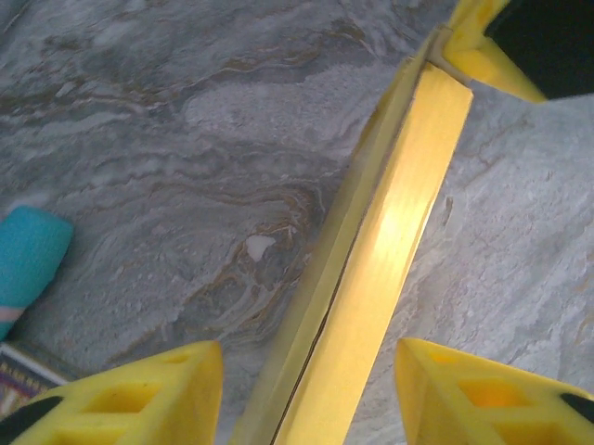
Measured against the claw, the smooth teal cylinder at pixel column 35, row 236 lies left.
In the pointing direction, the distance still to close between the jaws and the smooth teal cylinder at pixel column 35, row 236 is 13.4 centimeters.
